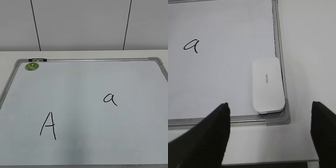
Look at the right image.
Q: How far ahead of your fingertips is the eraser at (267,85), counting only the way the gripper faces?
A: about 22.5 cm
